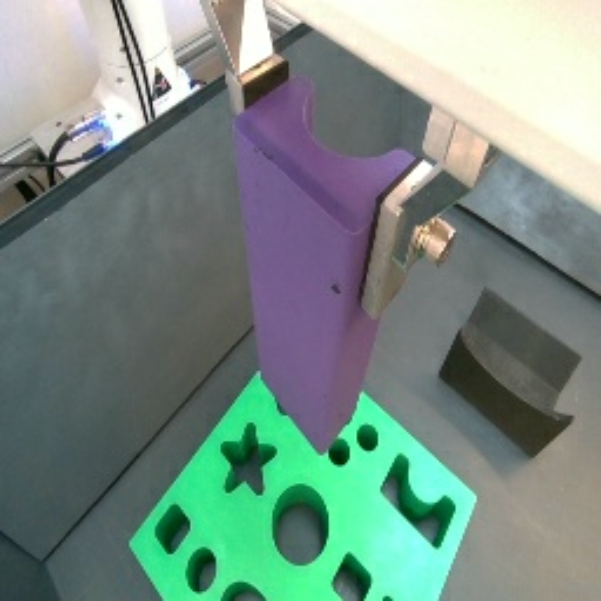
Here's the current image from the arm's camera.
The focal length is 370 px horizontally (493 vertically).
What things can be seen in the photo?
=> Purple block, gripper fingers, green board with holes, dark curved block, grey panels, white machine with cables
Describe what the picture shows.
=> A gripper holds a tall purple block with a curved notch above a green board with shaped holes, while a dark block with a curved hollow lies on the grey surface nearby.
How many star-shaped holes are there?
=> One
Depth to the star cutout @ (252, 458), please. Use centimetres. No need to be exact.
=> 41 centimetres.
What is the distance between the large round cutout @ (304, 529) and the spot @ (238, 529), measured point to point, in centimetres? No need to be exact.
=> Around 8 centimetres, point to point.
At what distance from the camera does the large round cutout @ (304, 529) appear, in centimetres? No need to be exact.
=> The large round cutout @ (304, 529) sits about 37 centimetres away.
